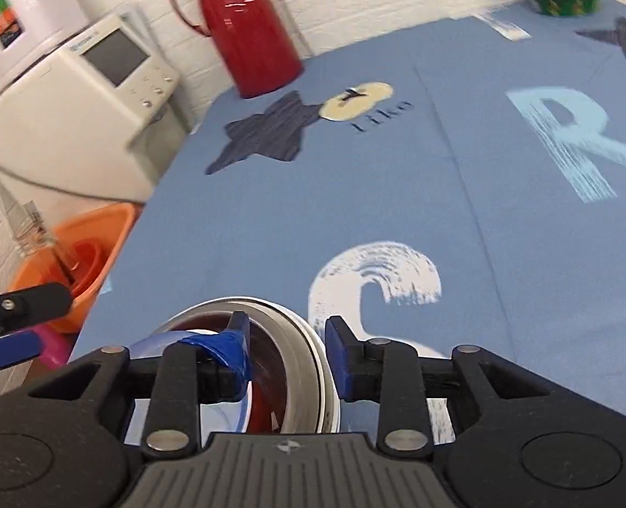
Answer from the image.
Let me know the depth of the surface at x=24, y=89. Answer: 58.2 centimeters.
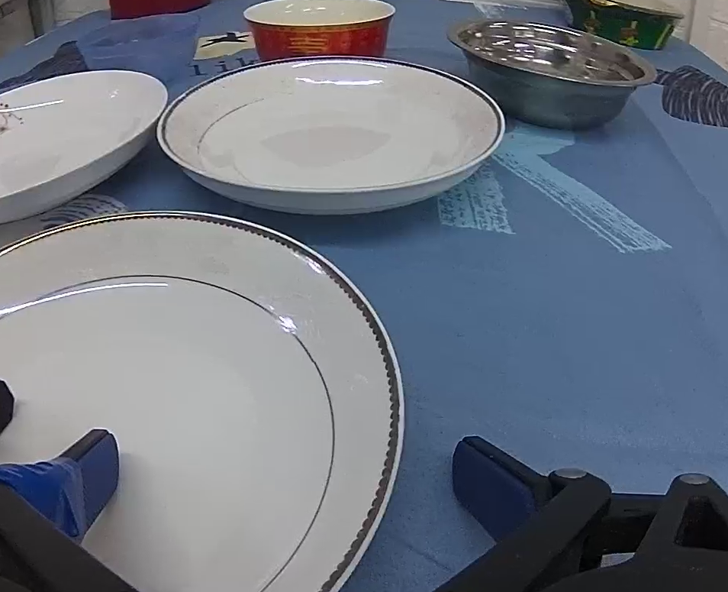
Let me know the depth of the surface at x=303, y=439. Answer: 15.5 centimeters.
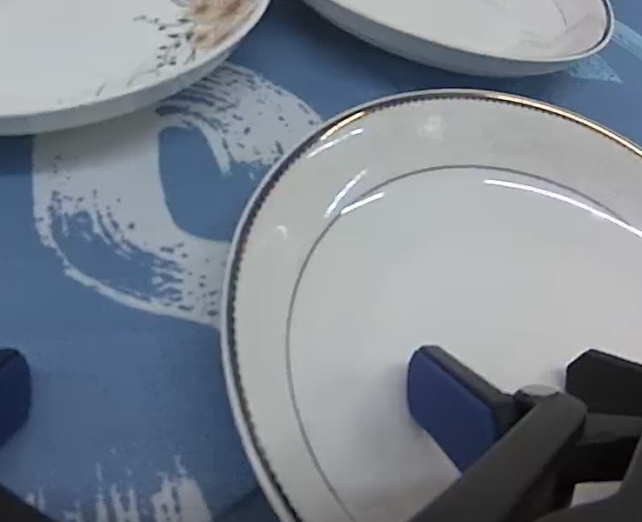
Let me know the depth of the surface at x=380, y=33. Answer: 23.2 centimeters.
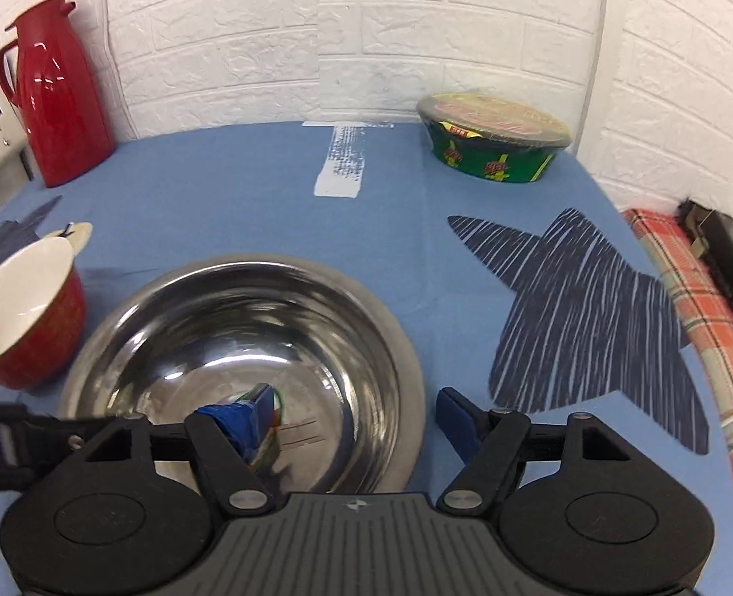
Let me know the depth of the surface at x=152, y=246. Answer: 25.6 centimeters.
